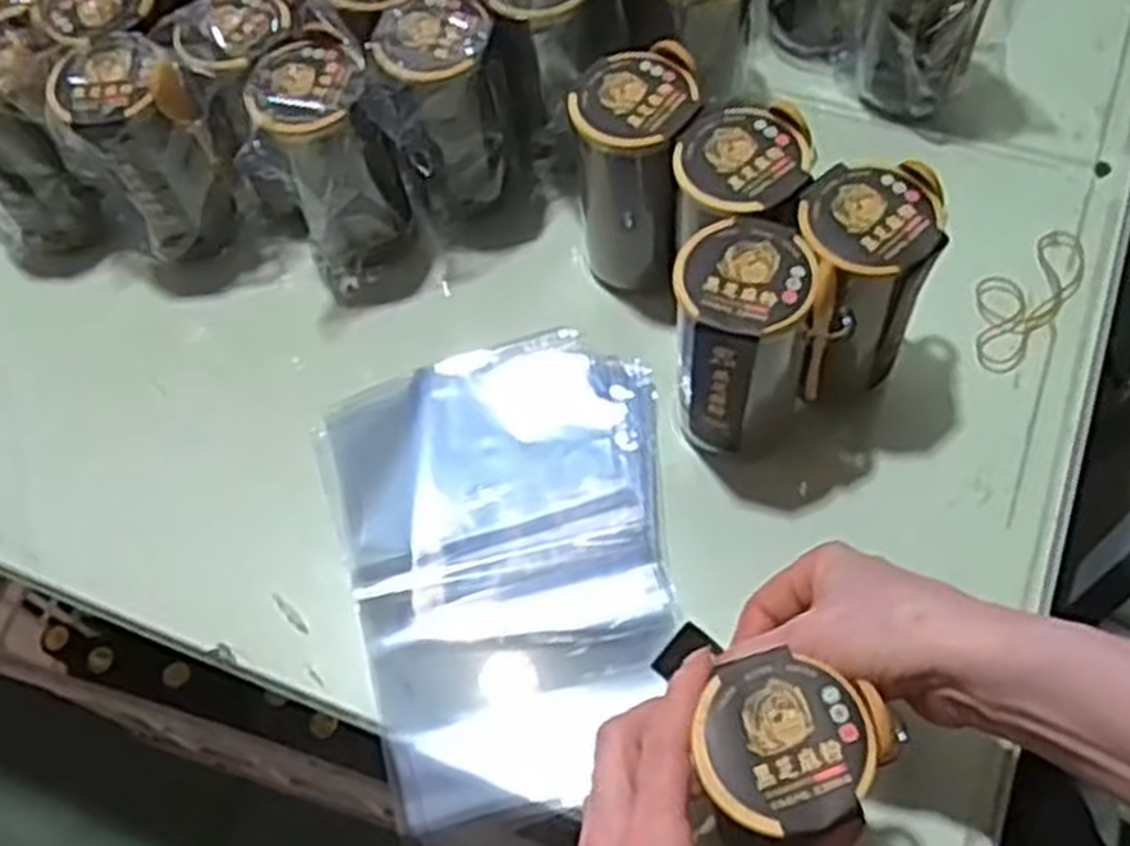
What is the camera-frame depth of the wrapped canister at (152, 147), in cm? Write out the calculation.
Edges: (85, 41), (204, 256)
Physical size across the line of sight ≈ 14.7 cm
Size in the image = sqrt((204 - 85)^2 + (256 - 41)^2) = 246 px
Focal length ≈ 1070 px
Depth = focal length * physical size / size in the image = 1070 * 14.7 / 246 = 63.9 cm
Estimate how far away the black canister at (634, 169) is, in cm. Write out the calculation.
Edges: (619, 52), (653, 289)
Physical size across the line of sight ≈ 13.7 cm
Size in the image = sqrt((653 - 619)^2 + (289 - 52)^2) = 239 px
Depth = focal length * physical size / size in the image = 1070 * 13.7 / 239 = 61.3 cm
